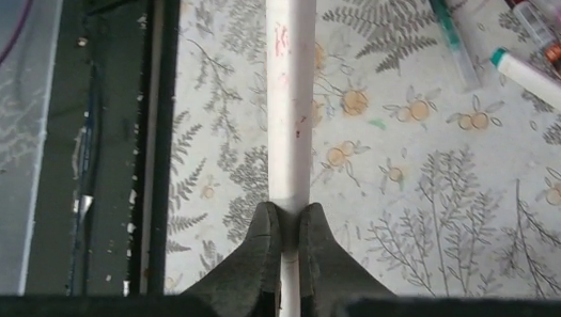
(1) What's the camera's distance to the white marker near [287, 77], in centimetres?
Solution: 12.3 centimetres
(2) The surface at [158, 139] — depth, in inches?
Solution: 15.3 inches
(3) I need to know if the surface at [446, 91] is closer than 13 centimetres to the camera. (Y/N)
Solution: N
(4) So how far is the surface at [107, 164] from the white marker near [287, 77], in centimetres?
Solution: 32.2 centimetres
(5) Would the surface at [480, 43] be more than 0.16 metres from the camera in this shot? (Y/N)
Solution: Y
